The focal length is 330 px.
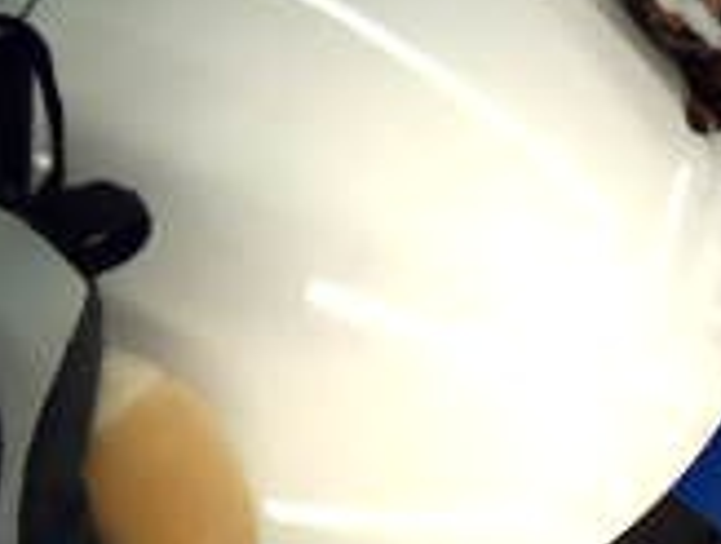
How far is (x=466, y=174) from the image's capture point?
0.096m

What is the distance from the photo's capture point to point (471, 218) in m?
0.096

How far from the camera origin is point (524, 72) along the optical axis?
0.338ft

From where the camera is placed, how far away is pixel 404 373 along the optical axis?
3.48 inches

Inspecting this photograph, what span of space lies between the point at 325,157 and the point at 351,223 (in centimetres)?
1.9

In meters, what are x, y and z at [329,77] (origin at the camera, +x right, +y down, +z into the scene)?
(-0.011, -0.053, 0.089)

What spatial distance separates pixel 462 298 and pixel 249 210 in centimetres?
6.1

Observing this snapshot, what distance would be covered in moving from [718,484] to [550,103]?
2.018ft

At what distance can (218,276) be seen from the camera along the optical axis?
82mm

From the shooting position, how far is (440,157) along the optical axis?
9.5cm

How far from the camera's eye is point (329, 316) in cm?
8.6

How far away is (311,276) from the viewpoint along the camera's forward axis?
86 millimetres

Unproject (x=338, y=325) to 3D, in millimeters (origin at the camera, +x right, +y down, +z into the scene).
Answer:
(-6, 13, 86)

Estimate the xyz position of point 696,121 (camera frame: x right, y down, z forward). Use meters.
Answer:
(0.185, -0.108, 0.128)

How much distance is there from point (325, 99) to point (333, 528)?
0.118 m

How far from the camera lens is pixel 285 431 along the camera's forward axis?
82 mm

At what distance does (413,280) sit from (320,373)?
3.5cm
